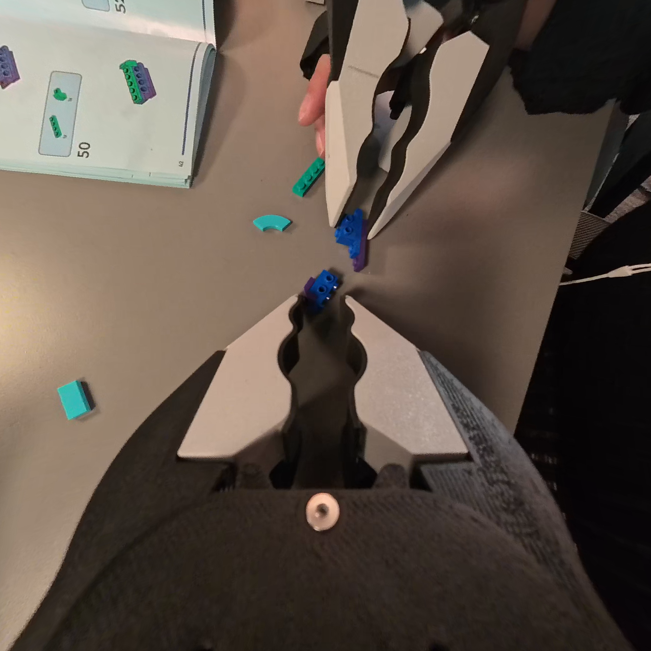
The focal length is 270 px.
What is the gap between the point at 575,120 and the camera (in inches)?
9.11

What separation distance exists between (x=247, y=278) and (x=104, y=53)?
175mm

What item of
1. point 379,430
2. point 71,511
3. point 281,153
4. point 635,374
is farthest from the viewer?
point 281,153

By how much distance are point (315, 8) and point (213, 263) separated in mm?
255

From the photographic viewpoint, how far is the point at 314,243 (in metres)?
0.17

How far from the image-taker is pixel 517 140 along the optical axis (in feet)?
0.71

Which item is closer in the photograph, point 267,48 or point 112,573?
point 112,573

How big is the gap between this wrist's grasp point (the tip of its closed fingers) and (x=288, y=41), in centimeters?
22.4

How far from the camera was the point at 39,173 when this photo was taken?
0.521ft

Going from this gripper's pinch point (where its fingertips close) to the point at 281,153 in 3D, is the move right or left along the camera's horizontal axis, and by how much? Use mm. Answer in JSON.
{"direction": "left", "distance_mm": 30}

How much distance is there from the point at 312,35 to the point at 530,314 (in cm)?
20.4

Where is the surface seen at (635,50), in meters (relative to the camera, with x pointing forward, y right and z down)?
(0.193, 0.219, -0.194)

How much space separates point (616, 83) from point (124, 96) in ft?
1.17

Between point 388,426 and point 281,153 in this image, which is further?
point 281,153

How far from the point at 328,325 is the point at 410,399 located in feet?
0.27

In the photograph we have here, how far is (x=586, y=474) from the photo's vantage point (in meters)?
0.14

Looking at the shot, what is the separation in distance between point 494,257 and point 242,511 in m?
0.20

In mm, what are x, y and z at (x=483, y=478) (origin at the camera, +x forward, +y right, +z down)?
(59, 34, 33)

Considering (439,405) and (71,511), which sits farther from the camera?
(71,511)

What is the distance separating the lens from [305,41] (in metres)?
0.22

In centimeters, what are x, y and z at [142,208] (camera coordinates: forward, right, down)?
(16.1, -10.8, -6.9)

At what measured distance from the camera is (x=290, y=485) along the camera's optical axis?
0.417 feet

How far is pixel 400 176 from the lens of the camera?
0.487 ft

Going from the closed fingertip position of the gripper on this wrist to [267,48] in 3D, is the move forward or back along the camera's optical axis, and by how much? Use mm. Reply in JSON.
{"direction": "forward", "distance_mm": 61}

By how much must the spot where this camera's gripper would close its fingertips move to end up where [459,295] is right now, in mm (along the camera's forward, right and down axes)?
(17, 83, -3)

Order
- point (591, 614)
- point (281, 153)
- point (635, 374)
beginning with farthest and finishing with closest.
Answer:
point (281, 153), point (635, 374), point (591, 614)

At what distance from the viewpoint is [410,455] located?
0.06 meters
